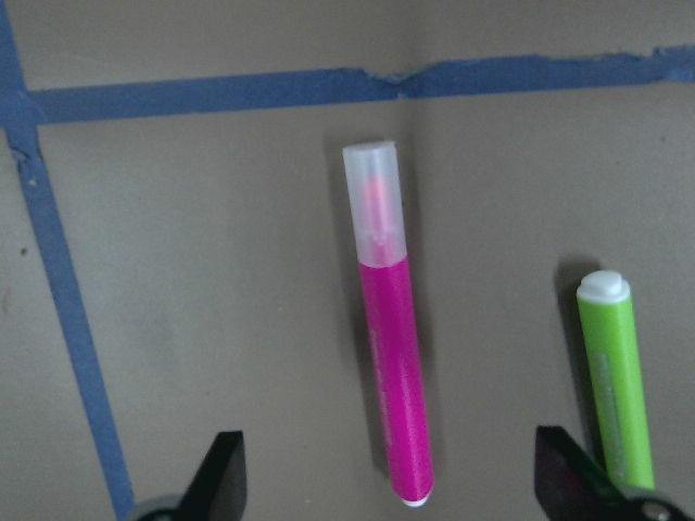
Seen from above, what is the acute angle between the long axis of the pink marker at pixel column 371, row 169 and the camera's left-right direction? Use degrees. 81 deg
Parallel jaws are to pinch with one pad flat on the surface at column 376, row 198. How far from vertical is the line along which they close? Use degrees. 8 deg
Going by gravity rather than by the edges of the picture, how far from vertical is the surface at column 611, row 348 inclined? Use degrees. 66 deg
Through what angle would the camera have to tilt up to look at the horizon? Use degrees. 69 deg
